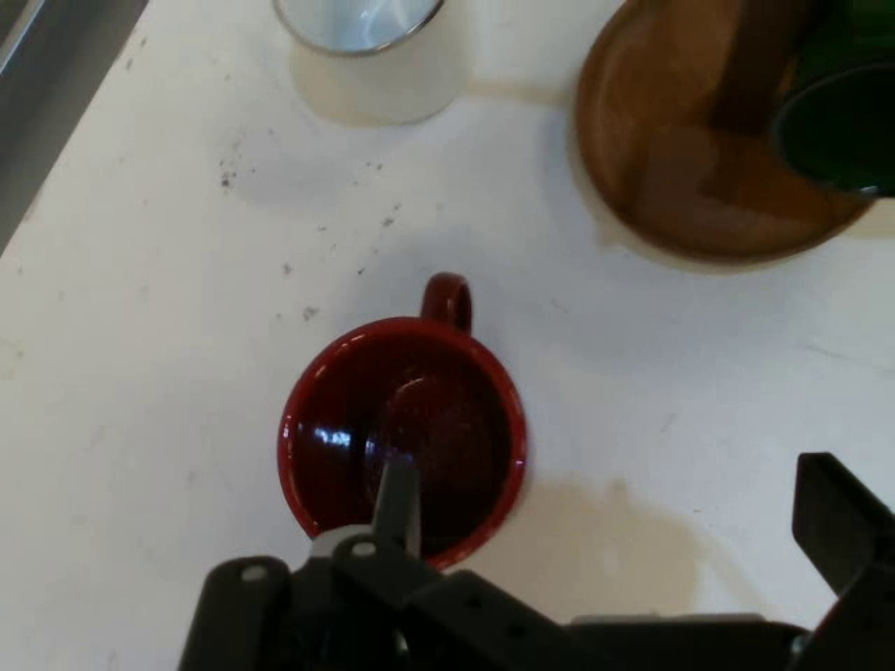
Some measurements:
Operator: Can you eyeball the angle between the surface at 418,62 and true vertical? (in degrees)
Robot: 5
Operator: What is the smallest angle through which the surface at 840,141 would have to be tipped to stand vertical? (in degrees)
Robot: 61
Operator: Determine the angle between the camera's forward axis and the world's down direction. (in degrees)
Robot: 17
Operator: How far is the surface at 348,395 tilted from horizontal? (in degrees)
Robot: 89
